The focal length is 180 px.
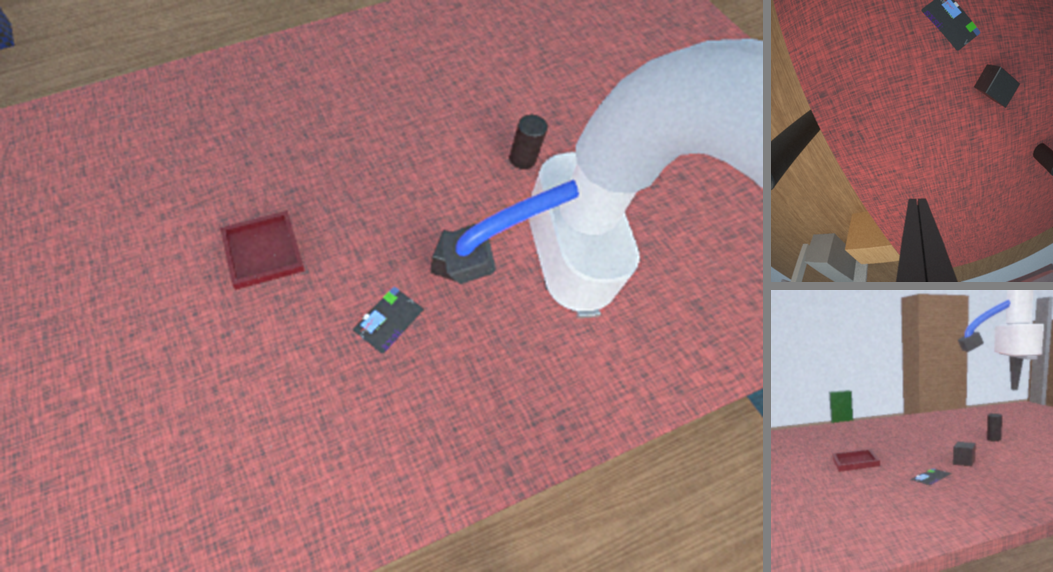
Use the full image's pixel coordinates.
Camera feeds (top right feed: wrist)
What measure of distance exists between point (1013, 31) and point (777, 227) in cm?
293.1

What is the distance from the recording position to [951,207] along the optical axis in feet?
1.326

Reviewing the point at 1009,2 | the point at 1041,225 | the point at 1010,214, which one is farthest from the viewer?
the point at 1041,225

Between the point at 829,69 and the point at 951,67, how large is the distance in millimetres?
193

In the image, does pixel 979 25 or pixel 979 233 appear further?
pixel 979 233

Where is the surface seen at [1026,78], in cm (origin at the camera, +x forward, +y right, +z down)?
(27.2, 21.7, -11.6)

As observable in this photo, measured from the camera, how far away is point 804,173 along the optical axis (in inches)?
54.45

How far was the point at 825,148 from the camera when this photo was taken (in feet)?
4.219

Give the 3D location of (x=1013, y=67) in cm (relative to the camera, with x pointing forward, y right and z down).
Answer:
(26.2, 18.1, -13.0)

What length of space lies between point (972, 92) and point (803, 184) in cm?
169.2

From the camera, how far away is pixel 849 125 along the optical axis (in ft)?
0.948

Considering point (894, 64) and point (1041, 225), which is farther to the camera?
point (1041, 225)

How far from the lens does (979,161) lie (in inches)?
13.63

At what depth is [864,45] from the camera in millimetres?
233

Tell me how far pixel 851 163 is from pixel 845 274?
2.175 metres

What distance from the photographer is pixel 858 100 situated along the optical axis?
27.1 cm

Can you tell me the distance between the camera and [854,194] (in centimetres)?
152.6
